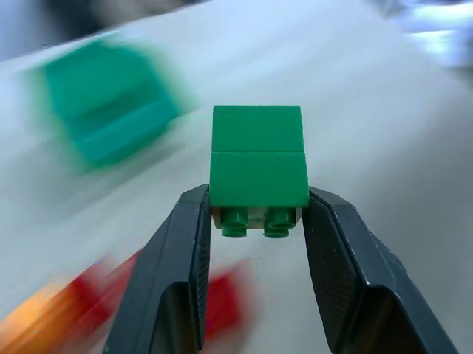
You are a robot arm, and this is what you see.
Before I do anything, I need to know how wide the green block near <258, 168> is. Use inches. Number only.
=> 1.2
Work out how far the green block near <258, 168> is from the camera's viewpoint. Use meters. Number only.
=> 0.091
